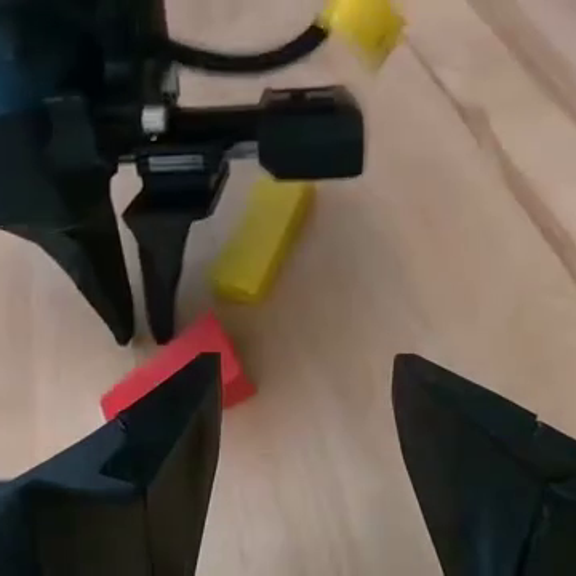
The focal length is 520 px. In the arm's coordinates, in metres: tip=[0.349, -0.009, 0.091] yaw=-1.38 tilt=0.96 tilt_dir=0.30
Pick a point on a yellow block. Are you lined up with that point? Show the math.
Yellow block: pixel (263, 239)
Going straight down, the gripper lands at: (333, 493)
Gap right in the image ~ -0.022 m
Gap up in the image ~ 0.105 m
Image right, in the arm's axes = (cos(yaw), sin(yaw)) = (cos(-1.38), sin(-1.38)) = (0.190, -0.982)
Image up, in the arm's axes = (-sin(yaw), cos(yaw)) = (0.982, 0.190)
Move = gap right * image right + gap up * image up = -0.022 * (0.190, -0.982) + 0.105 * (0.982, 0.190) = (0.099, 0.042) m
Target = tip + move = (0.349, -0.009) + (0.099, 0.042) = (0.448, 0.033) m
Length of the move = sqrt(0.099**2 + 0.042**2) = 0.108 m
Lined up (within 0.02 m)? 0.108 >= 0.02, so no
